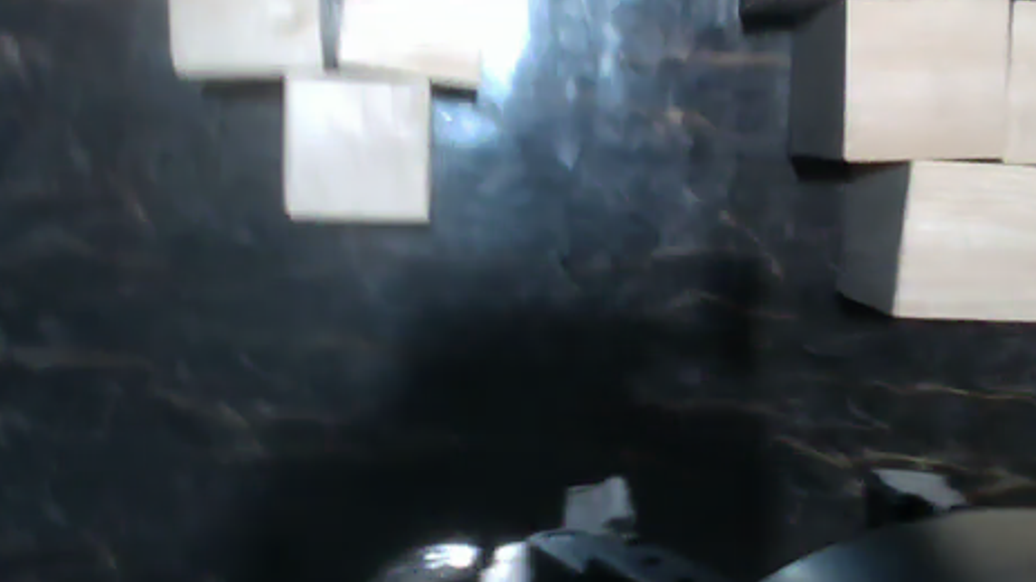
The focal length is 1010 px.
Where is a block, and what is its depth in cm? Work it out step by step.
Position in the image: (952, 254)
Edges: (950, 317), (958, 163)
Apparent size = sqrt((958 - 950)^2 + (317 - 163)^2) = 154 px
Physical size: about 5.7 cm
Distance = focal length * physical size / apparent size = 1010 * 5.7 / 154 = 37.4 cm
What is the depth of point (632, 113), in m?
0.413
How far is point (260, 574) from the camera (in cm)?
42.2
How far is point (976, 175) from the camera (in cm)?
37.2
